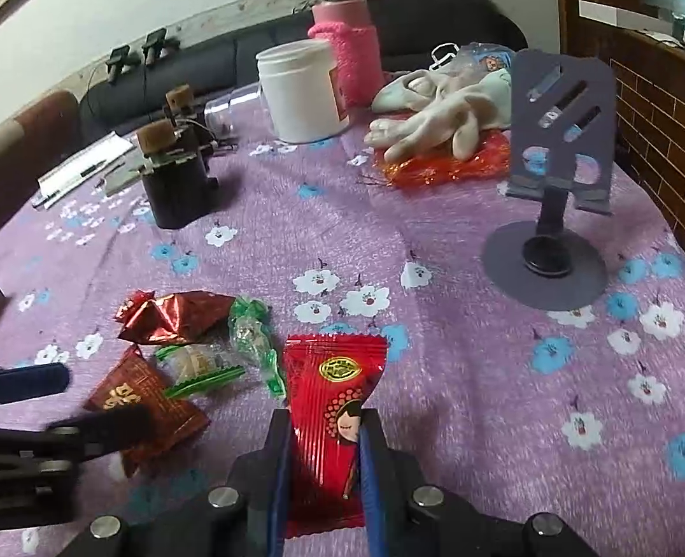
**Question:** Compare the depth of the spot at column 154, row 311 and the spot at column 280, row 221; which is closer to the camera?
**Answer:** spot at column 154, row 311

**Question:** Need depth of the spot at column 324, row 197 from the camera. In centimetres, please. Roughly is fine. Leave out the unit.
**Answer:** 28

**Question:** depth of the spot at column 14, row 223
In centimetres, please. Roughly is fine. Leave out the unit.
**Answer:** 50

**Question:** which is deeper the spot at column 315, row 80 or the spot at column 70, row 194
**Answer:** spot at column 70, row 194

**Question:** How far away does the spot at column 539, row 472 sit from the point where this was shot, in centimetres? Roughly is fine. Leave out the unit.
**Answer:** 13

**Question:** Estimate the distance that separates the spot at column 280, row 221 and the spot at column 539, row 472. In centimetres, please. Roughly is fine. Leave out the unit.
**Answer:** 24

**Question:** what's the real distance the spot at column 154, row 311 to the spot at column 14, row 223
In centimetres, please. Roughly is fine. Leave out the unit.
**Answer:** 56

